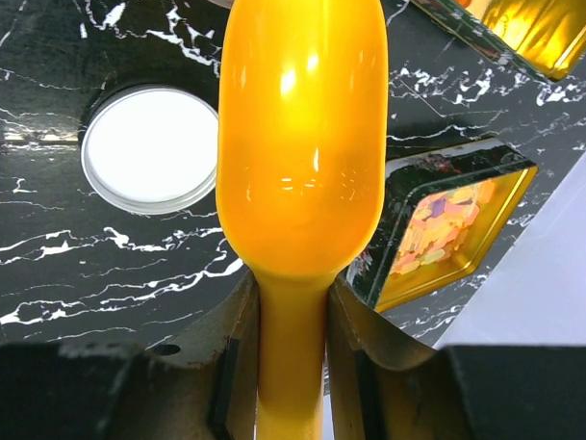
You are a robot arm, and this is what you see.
Question: How far apart are the surface at (274,140) and the surface at (285,396) in real space, point to point?
Answer: 8.5 cm

Question: Out of the surface at (257,330) and the surface at (12,77), which one is the farther away?
Answer: The surface at (12,77)

Question: How far is the surface at (328,132) from me, looking through this camera?
Answer: 11.5 cm

Question: Let me know the depth of the surface at (482,110).
Answer: 36.5 cm

Question: The surface at (86,222) to the surface at (12,77), how far?
Answer: 9.6 cm

Question: In terms of distance to the camera, which is greater: the surface at (285,396) or the surface at (86,222)?
Answer: The surface at (86,222)

